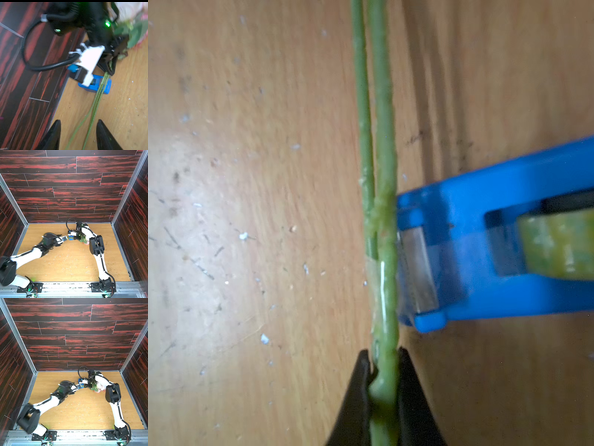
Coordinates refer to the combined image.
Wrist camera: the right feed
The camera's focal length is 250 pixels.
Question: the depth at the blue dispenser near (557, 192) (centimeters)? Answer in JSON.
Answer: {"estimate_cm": 8.0}

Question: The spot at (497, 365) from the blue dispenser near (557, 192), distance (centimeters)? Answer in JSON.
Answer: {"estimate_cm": 8.4}

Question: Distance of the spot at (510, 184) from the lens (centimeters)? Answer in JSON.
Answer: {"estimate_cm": 8.3}

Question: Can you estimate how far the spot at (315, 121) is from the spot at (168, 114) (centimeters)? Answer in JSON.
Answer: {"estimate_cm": 7.0}

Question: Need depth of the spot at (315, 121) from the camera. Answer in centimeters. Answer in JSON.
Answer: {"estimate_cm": 12.2}

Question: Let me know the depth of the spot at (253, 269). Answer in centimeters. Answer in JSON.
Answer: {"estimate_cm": 12.1}

